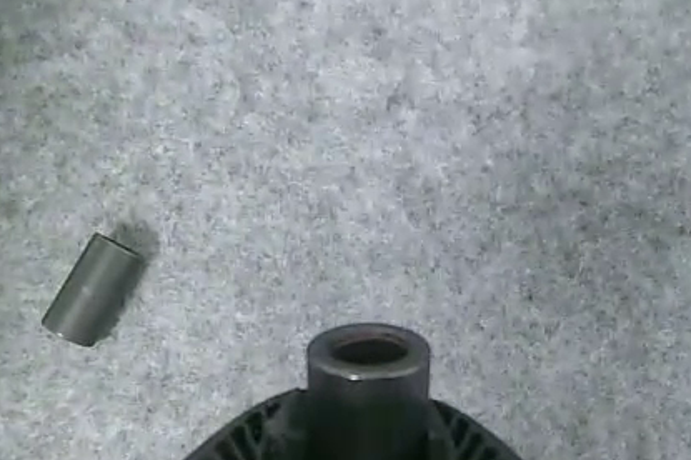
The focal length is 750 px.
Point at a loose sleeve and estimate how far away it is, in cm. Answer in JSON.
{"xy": [92, 289], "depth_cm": 24.1}
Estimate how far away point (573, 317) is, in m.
0.256
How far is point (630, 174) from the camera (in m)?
0.261
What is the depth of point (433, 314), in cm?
25.6
